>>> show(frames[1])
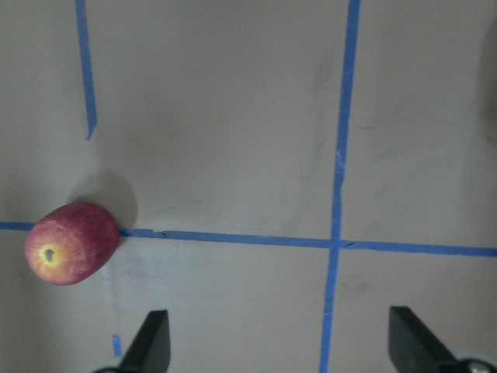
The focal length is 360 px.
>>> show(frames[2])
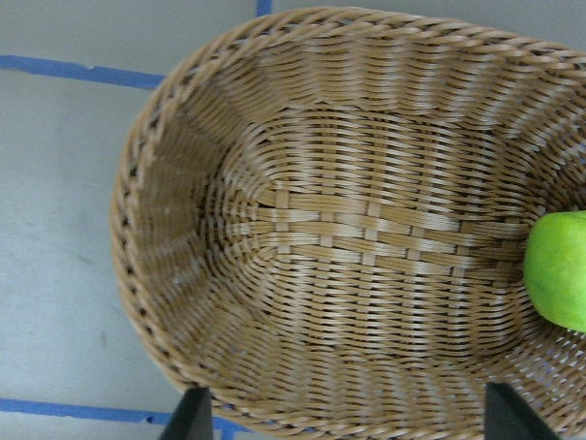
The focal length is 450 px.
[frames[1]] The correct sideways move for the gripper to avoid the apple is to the right.
